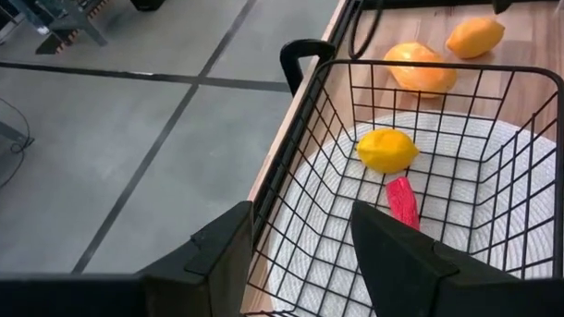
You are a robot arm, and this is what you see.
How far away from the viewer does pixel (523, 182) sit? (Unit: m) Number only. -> 0.3
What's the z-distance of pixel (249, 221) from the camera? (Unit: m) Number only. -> 0.1
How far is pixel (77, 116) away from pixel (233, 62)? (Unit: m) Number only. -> 1.4
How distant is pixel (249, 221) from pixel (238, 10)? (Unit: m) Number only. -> 2.7
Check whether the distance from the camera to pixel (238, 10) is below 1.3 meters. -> No
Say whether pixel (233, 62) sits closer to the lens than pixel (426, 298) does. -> No
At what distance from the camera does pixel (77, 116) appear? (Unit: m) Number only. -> 2.3
